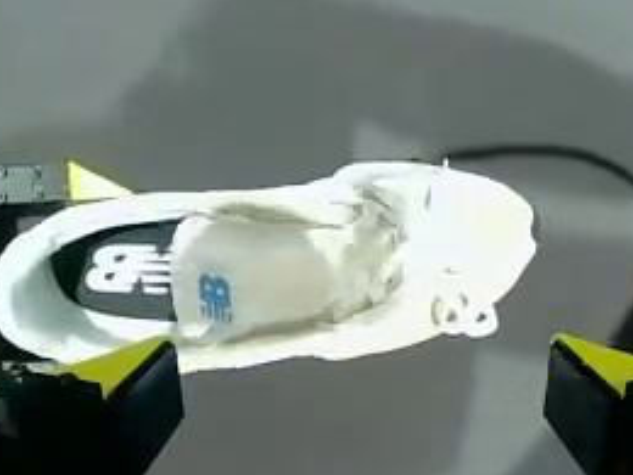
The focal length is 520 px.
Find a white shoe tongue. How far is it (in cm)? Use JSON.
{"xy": [247, 276], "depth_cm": 22.1}
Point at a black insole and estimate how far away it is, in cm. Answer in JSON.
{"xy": [113, 271], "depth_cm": 24.1}
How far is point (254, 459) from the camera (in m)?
0.281
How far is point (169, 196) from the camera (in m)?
0.211
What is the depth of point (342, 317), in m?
0.236
